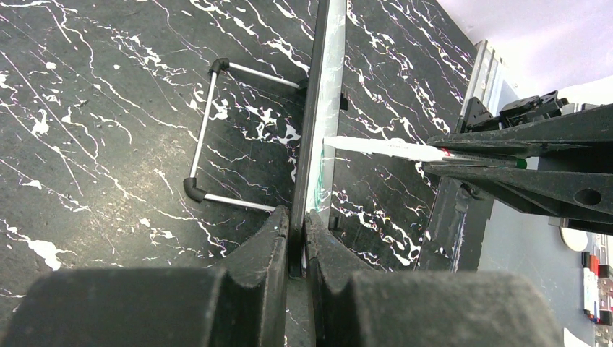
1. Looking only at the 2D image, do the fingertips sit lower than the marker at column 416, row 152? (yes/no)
Yes
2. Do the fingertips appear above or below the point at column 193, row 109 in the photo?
Below
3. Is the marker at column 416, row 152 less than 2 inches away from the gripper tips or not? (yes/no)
No
